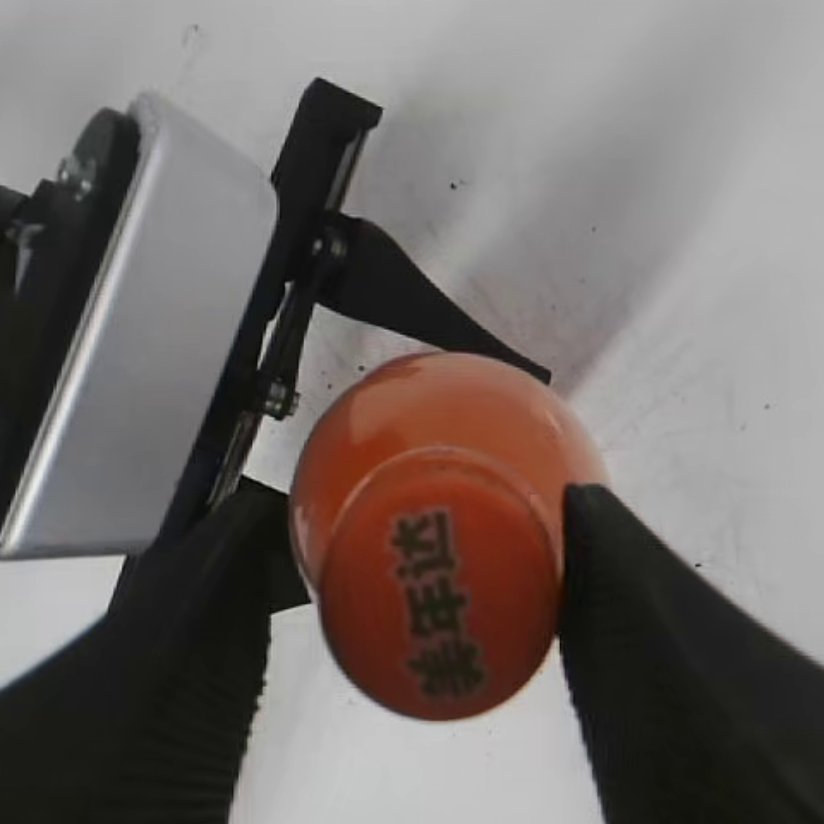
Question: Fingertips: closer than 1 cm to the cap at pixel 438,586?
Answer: no

